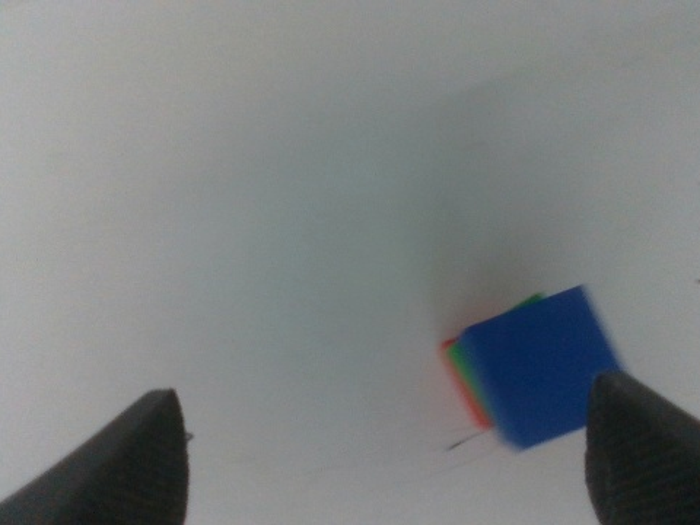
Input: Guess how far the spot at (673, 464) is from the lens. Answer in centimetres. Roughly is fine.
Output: 9 centimetres
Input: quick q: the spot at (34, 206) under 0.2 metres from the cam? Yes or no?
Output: no
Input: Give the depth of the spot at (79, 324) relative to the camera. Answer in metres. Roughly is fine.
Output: 0.42 metres
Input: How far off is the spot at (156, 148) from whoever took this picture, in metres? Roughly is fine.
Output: 0.44 metres
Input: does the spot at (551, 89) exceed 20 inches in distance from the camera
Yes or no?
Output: no
